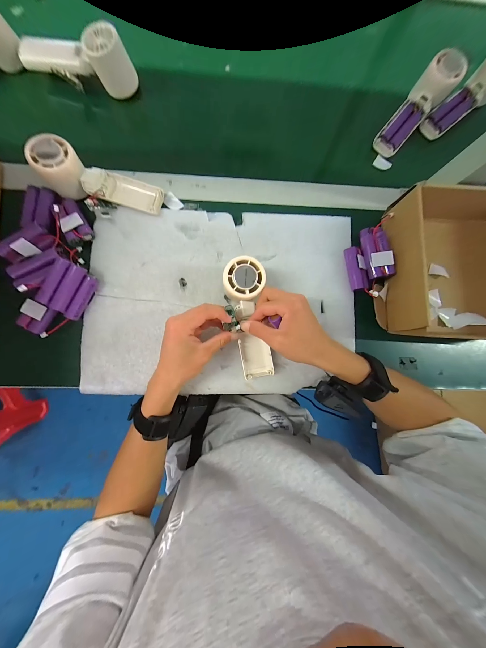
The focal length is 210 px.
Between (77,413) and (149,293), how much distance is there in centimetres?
112.4

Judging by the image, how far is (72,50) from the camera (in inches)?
12.33

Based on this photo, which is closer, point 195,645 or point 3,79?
point 195,645

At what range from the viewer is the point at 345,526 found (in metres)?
0.192

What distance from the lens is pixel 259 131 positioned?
669 millimetres

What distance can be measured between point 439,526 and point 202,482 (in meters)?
0.248

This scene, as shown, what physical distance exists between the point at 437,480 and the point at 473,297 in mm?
356

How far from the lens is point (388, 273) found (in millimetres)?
307

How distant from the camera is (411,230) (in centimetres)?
28.6

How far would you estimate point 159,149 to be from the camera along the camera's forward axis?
549 millimetres

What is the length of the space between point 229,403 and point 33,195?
470mm

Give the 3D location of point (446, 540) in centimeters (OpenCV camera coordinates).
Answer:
(17.5, 18.6, 17.9)

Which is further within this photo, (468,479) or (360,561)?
(468,479)

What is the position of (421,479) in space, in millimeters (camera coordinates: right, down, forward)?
(187, 162, 217)

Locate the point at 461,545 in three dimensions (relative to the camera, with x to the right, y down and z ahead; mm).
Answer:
(178, 180, 169)

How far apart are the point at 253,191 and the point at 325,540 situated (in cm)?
45.4

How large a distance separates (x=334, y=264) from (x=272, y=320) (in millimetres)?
151

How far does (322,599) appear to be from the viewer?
144mm

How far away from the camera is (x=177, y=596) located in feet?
0.551

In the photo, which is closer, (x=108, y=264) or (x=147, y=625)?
(x=147, y=625)

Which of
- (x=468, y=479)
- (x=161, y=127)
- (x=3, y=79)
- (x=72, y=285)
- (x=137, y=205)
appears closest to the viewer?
(x=468, y=479)

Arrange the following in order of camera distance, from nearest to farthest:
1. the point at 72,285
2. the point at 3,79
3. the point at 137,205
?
1. the point at 72,285
2. the point at 137,205
3. the point at 3,79

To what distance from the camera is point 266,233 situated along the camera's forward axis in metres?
0.334
